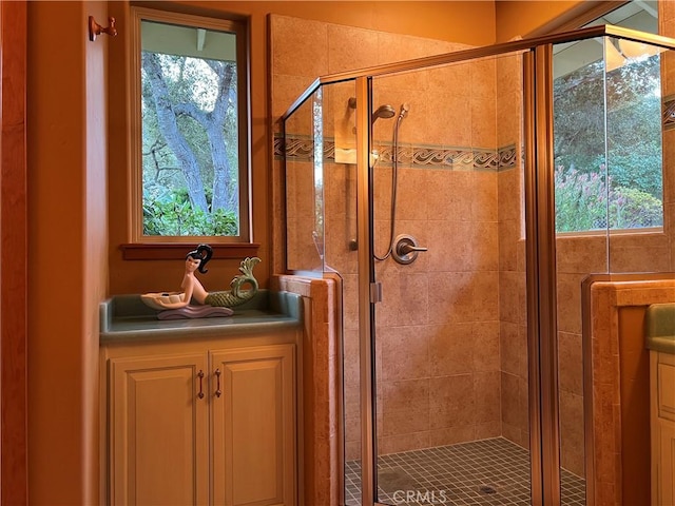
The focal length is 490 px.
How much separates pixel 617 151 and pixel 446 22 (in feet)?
4.71

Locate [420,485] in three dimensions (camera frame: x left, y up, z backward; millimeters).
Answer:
(-346, -973, -2043)

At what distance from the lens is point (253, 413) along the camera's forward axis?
1865 millimetres

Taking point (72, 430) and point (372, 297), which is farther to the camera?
point (372, 297)

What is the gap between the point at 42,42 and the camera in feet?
4.25

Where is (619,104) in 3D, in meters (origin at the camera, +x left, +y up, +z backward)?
(-1.05, 0.55, -1.82)

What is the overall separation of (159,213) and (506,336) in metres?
1.71

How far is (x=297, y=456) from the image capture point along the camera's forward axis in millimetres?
1923

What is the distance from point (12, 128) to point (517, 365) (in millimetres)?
1954

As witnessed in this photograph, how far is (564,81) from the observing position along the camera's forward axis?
1.79 m

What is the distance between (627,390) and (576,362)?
17cm

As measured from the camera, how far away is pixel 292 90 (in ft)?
7.94

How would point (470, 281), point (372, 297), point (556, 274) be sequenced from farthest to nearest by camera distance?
point (470, 281)
point (372, 297)
point (556, 274)

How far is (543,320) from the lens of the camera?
1715 mm

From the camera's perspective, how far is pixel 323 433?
1849 mm

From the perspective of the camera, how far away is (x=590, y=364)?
1.59 meters

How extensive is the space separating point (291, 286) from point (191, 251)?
0.53 m

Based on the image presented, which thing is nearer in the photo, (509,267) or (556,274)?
(556,274)

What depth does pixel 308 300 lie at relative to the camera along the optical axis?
190 centimetres

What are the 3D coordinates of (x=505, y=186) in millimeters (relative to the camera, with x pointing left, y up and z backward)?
(-775, 309, -2250)

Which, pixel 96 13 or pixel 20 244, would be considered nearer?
pixel 20 244

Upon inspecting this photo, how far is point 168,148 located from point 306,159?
0.67 metres

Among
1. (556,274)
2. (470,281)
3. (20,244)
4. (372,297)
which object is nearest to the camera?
(20,244)
